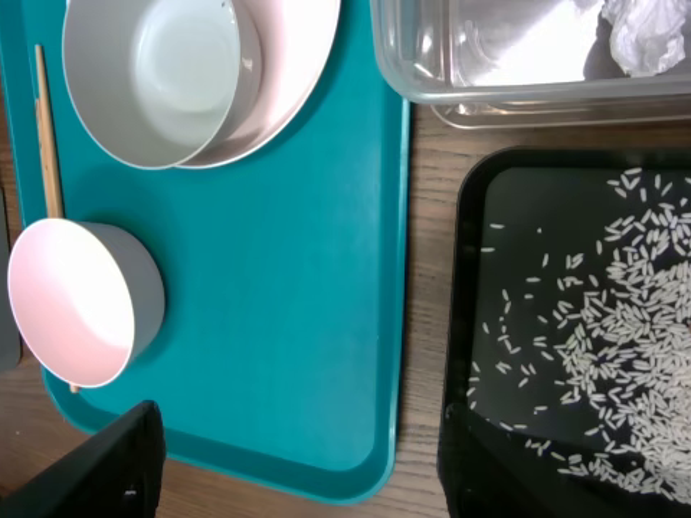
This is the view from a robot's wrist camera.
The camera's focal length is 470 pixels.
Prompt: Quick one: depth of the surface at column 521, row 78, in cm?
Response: 23.2

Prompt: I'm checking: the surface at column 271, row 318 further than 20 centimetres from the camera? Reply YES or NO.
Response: YES

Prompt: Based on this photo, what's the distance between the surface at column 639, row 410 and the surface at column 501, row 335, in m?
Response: 0.074

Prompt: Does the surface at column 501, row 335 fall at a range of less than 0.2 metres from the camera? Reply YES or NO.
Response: NO

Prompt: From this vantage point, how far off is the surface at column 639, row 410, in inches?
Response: 9.9

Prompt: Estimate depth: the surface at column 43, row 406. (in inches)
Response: 16.1

